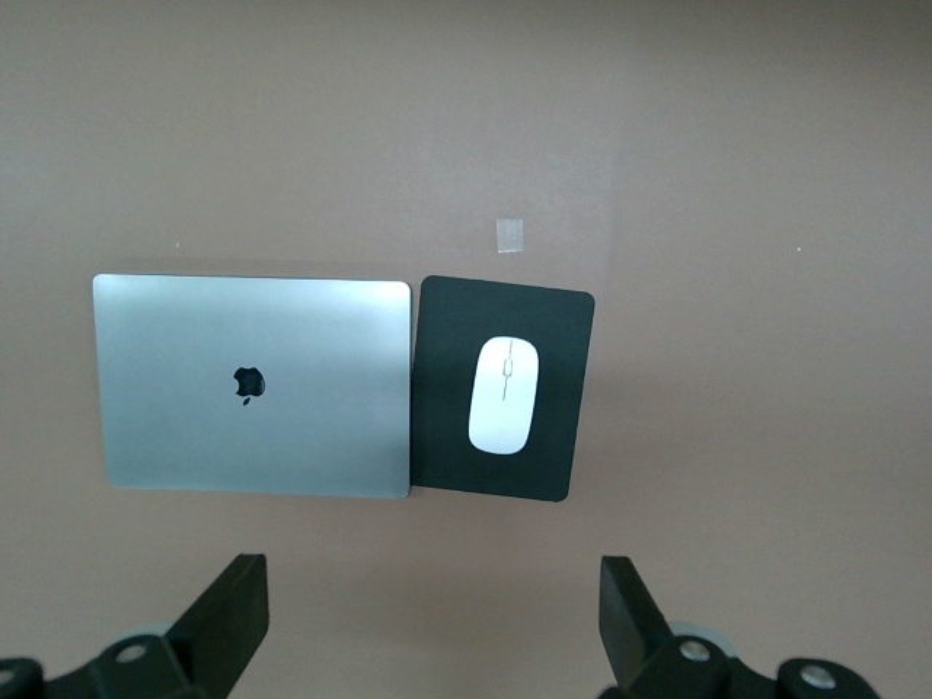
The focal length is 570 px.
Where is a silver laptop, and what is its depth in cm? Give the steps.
Position in the image: (243, 385)
Endpoints: (100, 382), (408, 390)
Span in the image = sqrt((408 - 100)^2 + (390 - 382)^2) = 308 px
Physical span ≈ 30.3 cm
Depth = focal length * physical span / span in the image = 570 * 30.3 / 308 = 56.1 cm
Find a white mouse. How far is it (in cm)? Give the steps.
Position in the image: (506, 367)
Endpoints: (495, 453), (512, 338)
Span in the image = sqrt((512 - 495)^2 + (453 - 338)^2) = 116 px
Physical span ≈ 11.3 cm
Depth = focal length * physical span / span in the image = 570 * 11.3 / 116 = 55.5 cm
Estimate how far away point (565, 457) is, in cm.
55.0
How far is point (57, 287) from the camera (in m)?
0.54
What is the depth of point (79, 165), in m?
0.52
